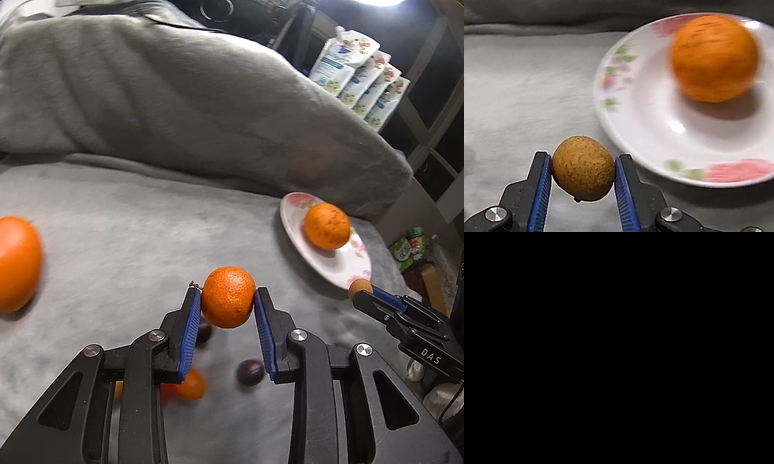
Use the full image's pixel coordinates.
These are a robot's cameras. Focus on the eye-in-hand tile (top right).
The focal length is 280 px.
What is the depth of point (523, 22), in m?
0.367
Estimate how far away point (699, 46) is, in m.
0.174
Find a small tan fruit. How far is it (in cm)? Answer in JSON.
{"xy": [583, 175], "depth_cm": 10.9}
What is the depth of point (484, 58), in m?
0.341
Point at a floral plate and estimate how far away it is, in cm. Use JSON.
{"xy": [650, 140], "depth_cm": 17.9}
